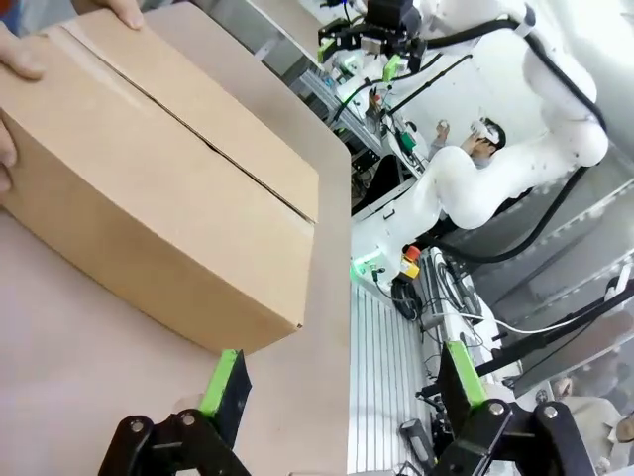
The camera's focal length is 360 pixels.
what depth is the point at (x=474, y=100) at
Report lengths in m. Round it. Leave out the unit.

2.8

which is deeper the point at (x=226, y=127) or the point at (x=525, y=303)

point at (x=525, y=303)

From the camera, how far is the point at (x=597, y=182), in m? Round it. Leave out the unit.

2.5

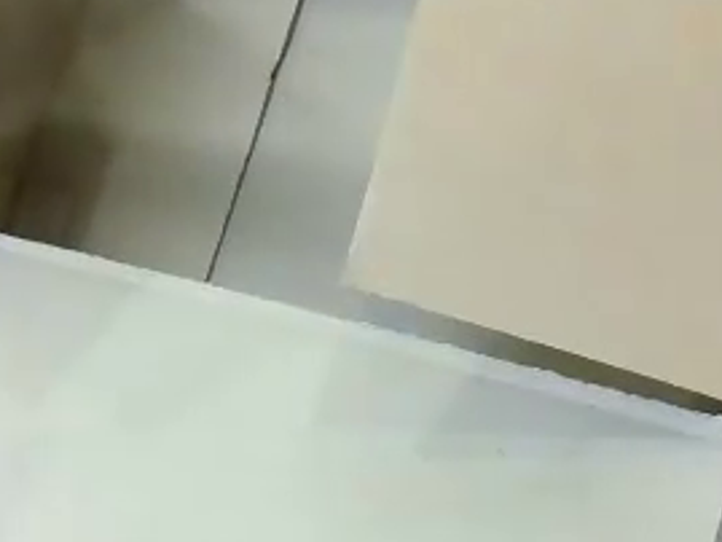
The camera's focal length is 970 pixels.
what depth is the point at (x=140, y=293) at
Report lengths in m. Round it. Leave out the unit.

0.3

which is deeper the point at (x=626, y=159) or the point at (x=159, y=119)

point at (x=159, y=119)

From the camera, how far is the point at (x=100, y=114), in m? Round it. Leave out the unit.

0.5

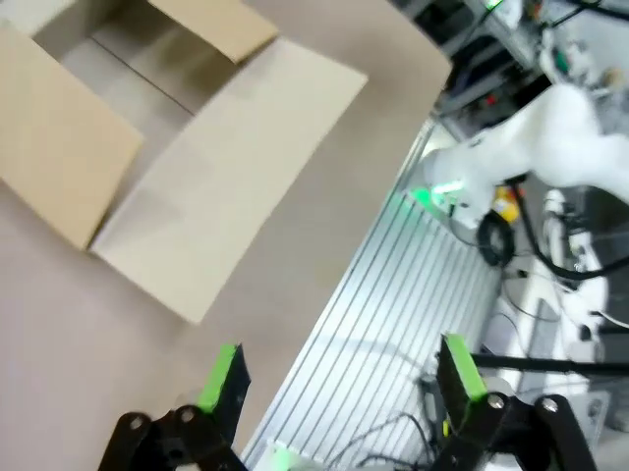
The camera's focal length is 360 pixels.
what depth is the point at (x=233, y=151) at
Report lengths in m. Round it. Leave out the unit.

0.4

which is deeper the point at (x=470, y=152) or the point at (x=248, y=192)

point at (x=470, y=152)

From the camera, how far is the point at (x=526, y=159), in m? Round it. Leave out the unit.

0.6

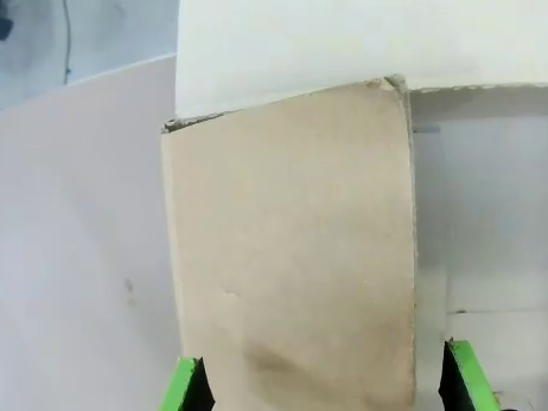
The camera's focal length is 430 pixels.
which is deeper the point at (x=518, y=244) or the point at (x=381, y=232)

point at (x=518, y=244)

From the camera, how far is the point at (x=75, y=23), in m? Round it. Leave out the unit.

1.3

